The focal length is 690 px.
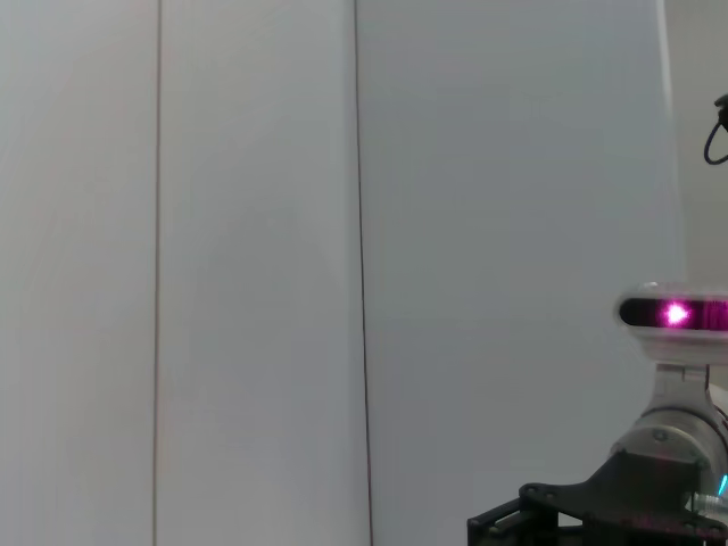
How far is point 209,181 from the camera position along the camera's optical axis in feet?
2.22

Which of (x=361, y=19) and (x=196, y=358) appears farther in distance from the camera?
(x=361, y=19)

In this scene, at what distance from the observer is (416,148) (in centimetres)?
94.0

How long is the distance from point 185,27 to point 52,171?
230mm

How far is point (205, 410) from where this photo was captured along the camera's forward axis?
64.3cm

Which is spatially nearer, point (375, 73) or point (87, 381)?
point (87, 381)

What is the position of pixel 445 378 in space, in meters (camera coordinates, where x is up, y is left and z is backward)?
(-0.132, -0.115, -0.894)

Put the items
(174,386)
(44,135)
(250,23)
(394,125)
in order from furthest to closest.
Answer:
(394,125) > (250,23) > (174,386) > (44,135)

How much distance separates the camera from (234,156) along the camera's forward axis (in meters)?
0.72

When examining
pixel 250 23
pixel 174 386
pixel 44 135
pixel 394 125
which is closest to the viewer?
pixel 44 135

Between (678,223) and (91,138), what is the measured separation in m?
0.63

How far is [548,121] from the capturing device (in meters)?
0.86

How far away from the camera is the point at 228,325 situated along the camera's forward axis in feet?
2.24

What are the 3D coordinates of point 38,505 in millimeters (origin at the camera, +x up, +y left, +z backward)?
(-157, 217, -476)

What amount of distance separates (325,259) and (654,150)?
0.41 m

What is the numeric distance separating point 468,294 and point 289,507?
0.34 meters

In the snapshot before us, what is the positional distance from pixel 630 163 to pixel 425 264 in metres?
0.28

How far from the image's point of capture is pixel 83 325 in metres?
0.52

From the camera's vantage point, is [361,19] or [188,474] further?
[361,19]

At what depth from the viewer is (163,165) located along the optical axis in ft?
2.02

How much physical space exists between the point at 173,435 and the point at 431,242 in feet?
1.47

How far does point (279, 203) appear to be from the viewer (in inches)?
31.01

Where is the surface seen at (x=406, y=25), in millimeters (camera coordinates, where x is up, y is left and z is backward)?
(345, -69, -959)
